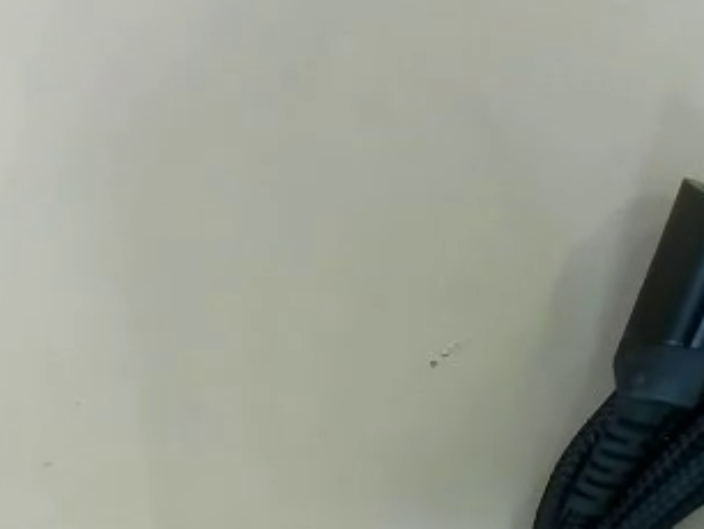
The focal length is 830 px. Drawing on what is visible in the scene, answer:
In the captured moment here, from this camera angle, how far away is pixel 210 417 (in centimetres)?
14.1

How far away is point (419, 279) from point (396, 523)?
1.78 inches

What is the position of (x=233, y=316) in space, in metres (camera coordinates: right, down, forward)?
(-0.019, 0.008, 0.135)

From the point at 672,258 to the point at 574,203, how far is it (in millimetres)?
18

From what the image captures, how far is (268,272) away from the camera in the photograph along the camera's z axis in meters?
0.13

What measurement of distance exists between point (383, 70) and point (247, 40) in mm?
21

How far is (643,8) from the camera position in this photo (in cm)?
11.5

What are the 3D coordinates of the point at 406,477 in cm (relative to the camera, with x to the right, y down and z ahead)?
(0.9, 3.6, 14.0)

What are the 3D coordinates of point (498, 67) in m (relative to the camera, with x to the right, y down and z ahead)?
(0.021, -0.029, 0.120)

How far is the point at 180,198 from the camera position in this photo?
0.13 m

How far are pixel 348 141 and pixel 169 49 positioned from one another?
3.1cm

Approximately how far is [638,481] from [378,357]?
0.153 feet

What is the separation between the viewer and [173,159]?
12.9 cm

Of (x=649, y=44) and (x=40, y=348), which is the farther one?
(x=40, y=348)

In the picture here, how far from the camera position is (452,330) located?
0.432 feet

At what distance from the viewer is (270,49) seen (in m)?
0.12

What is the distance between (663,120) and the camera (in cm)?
11.9

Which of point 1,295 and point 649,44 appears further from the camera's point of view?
point 1,295

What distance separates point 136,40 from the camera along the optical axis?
0.410 feet

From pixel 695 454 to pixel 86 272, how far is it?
10.3cm
